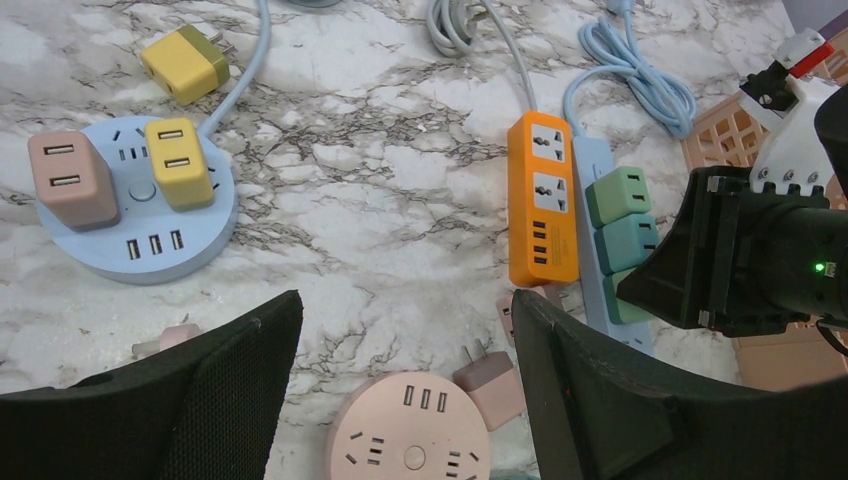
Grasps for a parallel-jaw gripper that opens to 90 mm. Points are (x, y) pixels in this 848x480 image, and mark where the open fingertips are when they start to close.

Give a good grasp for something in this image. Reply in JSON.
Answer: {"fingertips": [[141, 106], [235, 49]]}

